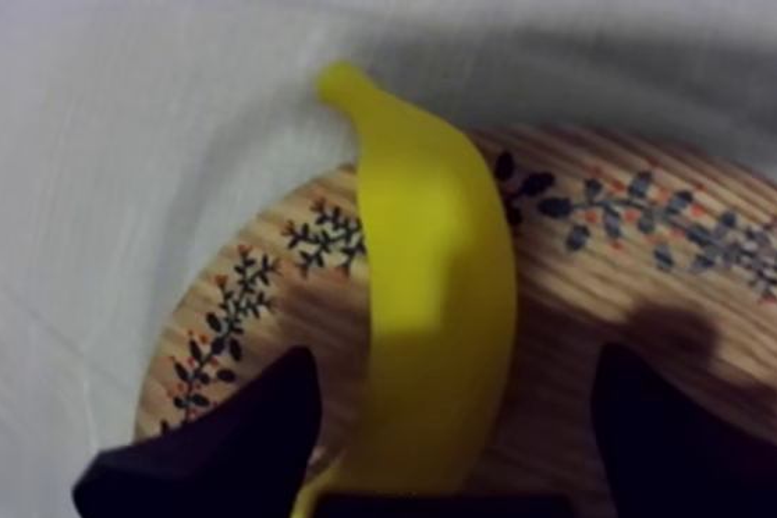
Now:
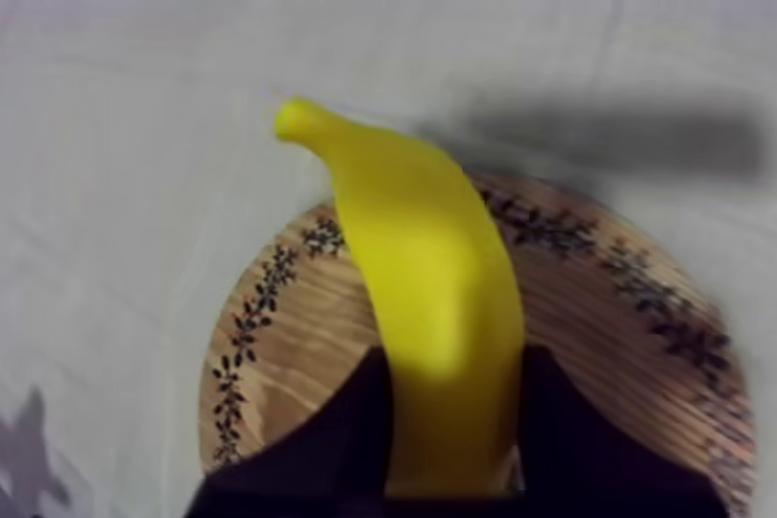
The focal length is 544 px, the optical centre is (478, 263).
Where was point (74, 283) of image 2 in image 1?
out of view
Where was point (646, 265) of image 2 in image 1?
out of view
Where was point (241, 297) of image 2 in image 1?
[184, 332]
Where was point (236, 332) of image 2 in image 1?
[178, 386]
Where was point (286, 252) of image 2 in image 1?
[257, 262]
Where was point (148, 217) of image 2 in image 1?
[51, 192]
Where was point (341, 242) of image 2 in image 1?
[358, 249]
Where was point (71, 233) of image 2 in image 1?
out of view
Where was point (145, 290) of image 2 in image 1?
[51, 301]
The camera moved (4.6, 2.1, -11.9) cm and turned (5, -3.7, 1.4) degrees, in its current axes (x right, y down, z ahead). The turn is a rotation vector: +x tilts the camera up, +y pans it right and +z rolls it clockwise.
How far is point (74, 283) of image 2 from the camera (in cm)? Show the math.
In image 1: out of view, so can't triangulate
Estimated depth ≈ 34.3 cm
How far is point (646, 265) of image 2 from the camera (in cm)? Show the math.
In image 1: out of view, so can't triangulate
Estimated depth ≈ 22.8 cm
